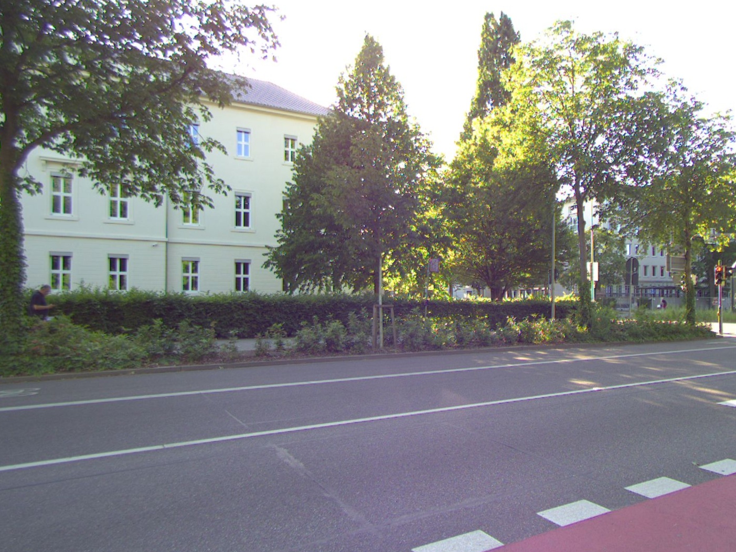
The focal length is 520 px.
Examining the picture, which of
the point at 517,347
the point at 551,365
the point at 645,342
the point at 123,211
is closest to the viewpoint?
the point at 551,365

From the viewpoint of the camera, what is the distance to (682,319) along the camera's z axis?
21.5 meters

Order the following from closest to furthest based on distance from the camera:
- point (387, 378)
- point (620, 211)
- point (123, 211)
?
point (387, 378) → point (620, 211) → point (123, 211)

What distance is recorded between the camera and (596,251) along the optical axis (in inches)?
2514

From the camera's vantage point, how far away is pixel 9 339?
10997 millimetres

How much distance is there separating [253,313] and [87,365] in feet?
25.9

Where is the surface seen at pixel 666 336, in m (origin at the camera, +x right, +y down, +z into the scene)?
(11.79, 2.28, 19.42)

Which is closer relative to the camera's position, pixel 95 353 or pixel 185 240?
pixel 95 353

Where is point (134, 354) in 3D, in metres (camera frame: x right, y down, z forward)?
(-5.05, 1.66, 11.66)

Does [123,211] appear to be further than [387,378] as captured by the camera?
Yes

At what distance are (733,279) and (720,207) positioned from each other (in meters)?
31.8

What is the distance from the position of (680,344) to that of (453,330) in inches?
281

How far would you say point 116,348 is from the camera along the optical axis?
465 inches

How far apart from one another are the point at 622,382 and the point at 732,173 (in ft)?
56.8

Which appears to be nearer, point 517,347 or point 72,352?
point 72,352

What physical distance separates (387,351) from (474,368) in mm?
3853

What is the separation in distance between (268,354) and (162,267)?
20.9m

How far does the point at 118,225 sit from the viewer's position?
99.1ft

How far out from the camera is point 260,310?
61.8 feet

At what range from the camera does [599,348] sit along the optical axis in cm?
1446

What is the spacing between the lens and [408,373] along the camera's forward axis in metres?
9.74

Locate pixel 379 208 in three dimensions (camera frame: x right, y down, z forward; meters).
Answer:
(0.34, -1.75, 14.12)

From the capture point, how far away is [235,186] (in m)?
33.3
